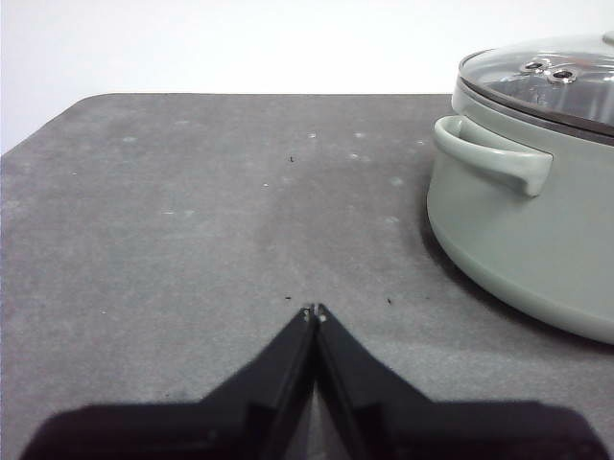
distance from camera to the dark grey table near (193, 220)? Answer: approx. 398 millimeters
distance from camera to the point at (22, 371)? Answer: approx. 255 millimeters
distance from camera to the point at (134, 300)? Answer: approx. 307 millimeters
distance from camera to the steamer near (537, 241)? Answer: approx. 249 millimeters
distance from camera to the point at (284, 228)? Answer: approx. 389 millimeters
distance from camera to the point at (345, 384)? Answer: approx. 84 millimeters
